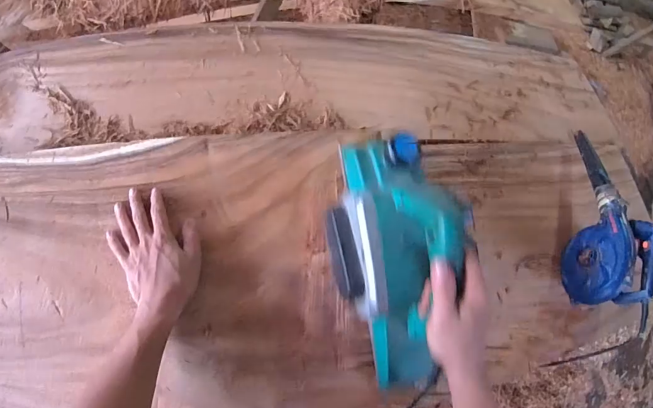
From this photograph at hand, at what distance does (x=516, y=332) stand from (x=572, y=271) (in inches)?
6.09

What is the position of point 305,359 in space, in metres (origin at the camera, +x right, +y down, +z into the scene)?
(-0.026, 0.203, 0.475)

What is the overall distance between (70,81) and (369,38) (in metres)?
0.570

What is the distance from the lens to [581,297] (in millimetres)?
567

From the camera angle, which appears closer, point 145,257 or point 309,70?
point 145,257

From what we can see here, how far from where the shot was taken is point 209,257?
0.490 m

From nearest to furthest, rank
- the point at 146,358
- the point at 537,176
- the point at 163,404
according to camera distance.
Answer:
the point at 146,358
the point at 163,404
the point at 537,176

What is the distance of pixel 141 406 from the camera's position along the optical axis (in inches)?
13.66

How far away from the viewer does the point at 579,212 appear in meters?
0.698

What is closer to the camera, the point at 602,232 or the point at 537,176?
the point at 602,232

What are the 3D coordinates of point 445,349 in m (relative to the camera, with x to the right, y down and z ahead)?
(0.119, 0.145, 0.354)

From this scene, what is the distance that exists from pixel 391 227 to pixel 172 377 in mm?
335

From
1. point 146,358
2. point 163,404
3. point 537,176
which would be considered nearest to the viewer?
point 146,358

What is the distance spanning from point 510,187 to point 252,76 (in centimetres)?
50.6

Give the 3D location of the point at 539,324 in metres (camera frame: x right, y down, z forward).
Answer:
(0.383, 0.216, 0.595)

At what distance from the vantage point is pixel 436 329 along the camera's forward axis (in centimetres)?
35.8

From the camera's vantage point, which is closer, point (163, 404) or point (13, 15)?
point (163, 404)

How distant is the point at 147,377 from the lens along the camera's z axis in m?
0.371

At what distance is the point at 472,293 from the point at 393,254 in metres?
0.105

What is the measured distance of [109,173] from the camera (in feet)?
1.625

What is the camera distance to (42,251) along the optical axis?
0.443 metres

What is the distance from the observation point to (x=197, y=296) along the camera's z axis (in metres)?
0.471

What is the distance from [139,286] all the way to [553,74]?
3.204ft
